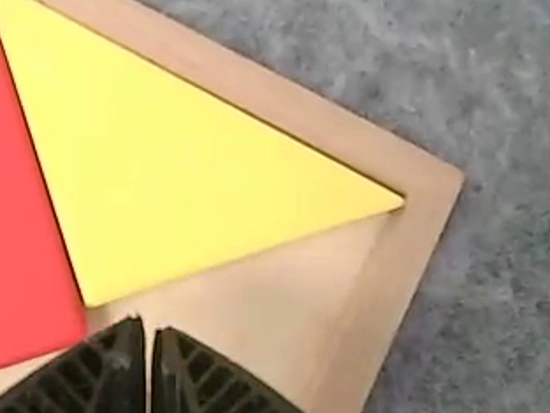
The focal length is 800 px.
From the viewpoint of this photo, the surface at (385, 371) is 173 mm away.
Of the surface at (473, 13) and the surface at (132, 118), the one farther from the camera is the surface at (473, 13).
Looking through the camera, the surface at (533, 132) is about 184 mm away.
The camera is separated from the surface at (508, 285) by 180 mm.
